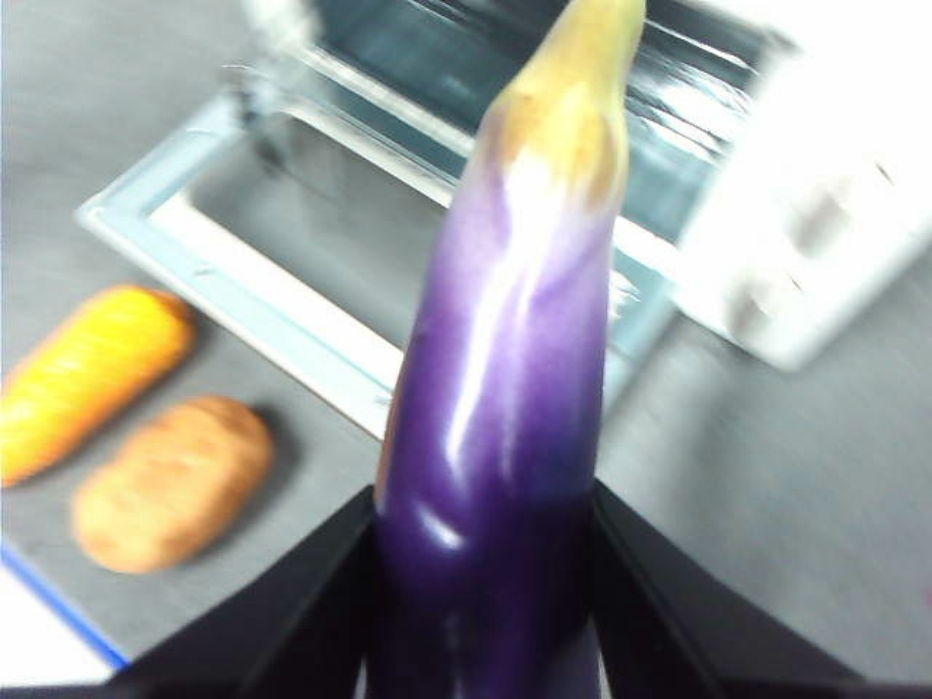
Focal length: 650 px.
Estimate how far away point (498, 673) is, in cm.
8.8
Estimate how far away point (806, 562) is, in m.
0.332
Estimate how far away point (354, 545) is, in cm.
9.6
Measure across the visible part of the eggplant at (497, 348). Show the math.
Physical span ≈ 2.9 cm
Endpoints: (411, 343), (605, 356)
Span in pixels = √((605 − 411)² + (356 − 343)²) = 194 px
